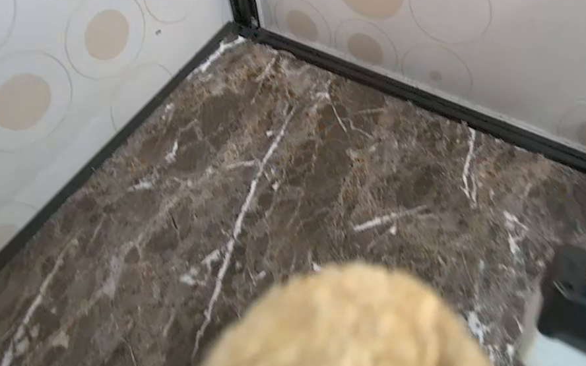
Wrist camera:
**Question:** So how far away from us is the surface at (85, 193) in this picture? Give it in cm.
**Answer:** Looks like 54.1 cm.

**Question:** distance camera the surface at (582, 283)
Give it in cm.
**Answer:** About 17.0 cm from the camera.

**Question:** How far off is the surface at (190, 13) from whoever took this picture? Give it in cm.
**Answer:** I'd say 62.1 cm.

**Question:** When you look at this photo, can you tell me which of the two, the surface at (97, 252) or the surface at (504, 308), is positioned farther away from the camera that took it?
**Answer:** The more distant is the surface at (97, 252).

